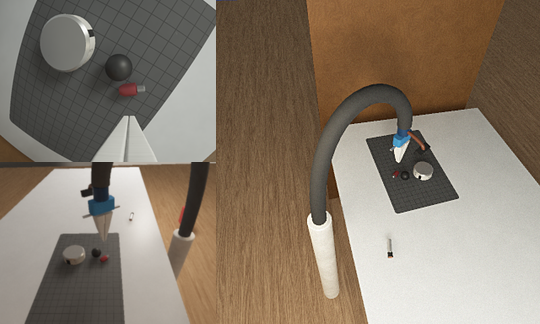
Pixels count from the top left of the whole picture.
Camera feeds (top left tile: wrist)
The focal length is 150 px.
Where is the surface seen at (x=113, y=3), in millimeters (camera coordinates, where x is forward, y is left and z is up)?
(206, -4, 115)

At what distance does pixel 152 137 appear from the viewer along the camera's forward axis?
0.898ft

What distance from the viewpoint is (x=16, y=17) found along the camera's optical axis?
0.246 metres

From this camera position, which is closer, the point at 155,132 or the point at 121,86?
the point at 121,86

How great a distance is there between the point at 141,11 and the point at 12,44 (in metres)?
0.256

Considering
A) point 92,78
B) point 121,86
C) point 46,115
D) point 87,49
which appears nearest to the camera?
point 87,49

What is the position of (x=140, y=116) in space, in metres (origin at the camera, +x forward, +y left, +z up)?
(0.261, -0.057, -0.064)

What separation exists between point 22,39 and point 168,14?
0.264 meters

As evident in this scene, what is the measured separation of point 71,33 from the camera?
0.199 metres

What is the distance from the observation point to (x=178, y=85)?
22.9 centimetres

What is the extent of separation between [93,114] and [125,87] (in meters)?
0.091

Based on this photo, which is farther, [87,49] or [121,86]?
[121,86]

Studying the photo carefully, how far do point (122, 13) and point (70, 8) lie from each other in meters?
0.085

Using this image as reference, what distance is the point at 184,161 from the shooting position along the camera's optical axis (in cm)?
28.5

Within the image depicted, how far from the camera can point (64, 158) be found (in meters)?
0.349

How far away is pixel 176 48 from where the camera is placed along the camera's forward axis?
210 millimetres

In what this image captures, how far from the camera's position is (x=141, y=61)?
0.228 metres
